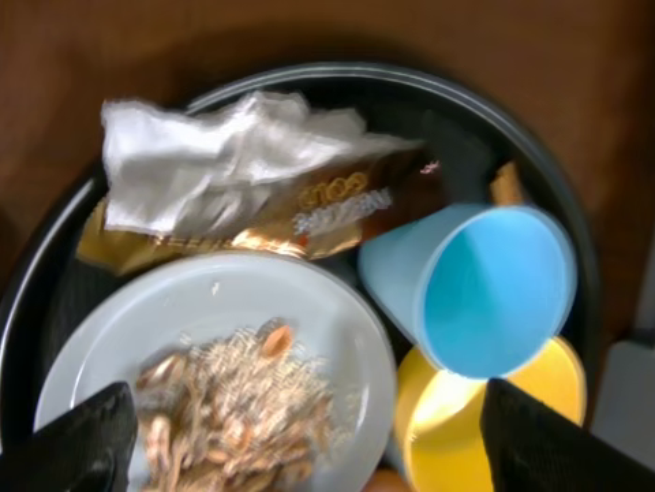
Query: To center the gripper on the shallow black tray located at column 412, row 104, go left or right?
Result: Right
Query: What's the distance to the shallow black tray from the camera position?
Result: 0.243 m
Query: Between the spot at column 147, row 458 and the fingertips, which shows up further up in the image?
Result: The fingertips
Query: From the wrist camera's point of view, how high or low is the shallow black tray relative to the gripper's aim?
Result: Up 0.035 m
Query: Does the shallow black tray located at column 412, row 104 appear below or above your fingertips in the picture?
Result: Above
